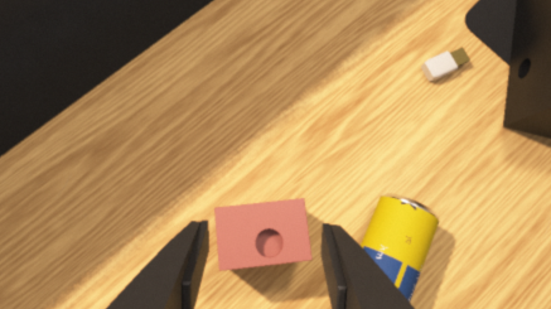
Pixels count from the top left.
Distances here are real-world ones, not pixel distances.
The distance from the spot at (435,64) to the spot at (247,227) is 25.0 centimetres.
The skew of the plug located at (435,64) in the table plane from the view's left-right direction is 25°.
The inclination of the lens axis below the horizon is 79°.
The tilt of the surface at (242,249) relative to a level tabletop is 0°.
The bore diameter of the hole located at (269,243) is 2.2 centimetres.
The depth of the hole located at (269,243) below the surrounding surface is 1.1 centimetres.
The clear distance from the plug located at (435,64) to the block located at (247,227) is 18.5 centimetres.
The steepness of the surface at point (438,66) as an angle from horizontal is 2°.
